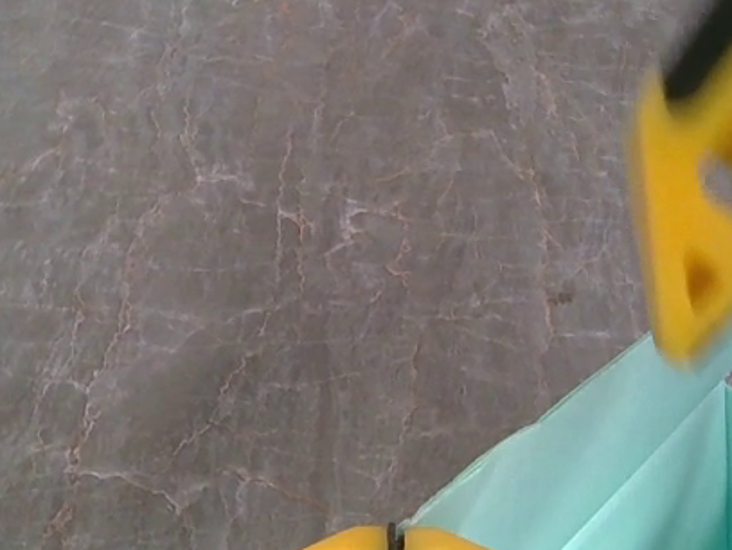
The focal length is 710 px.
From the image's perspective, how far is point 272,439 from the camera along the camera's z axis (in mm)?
263

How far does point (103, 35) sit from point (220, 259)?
174 mm

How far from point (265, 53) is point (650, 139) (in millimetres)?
341

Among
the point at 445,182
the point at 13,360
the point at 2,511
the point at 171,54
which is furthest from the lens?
the point at 171,54

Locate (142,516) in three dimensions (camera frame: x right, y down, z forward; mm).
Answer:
(-77, 84, 244)

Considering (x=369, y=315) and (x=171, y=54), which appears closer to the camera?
(x=369, y=315)

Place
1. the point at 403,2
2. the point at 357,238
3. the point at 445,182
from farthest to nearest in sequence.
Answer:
the point at 403,2
the point at 445,182
the point at 357,238

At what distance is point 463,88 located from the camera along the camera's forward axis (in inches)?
15.29

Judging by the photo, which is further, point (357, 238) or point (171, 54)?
point (171, 54)

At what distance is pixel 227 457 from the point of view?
0.258m

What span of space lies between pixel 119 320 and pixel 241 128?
122mm

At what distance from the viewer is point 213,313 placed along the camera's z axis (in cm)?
29.4

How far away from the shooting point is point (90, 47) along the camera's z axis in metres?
0.391

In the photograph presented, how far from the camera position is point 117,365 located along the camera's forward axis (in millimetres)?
278

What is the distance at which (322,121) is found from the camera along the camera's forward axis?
36.6cm

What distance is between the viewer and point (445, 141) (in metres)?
0.363

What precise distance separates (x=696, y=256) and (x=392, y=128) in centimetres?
28.8

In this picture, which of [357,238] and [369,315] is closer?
[369,315]

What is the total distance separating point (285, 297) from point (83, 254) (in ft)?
0.295

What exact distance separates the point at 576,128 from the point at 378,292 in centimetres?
15.3

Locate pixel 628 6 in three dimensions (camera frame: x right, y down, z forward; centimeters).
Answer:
(16.6, -17.0, 44.6)

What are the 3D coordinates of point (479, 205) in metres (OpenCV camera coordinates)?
(0.054, -0.033, 0.338)

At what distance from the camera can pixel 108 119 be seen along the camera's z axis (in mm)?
359
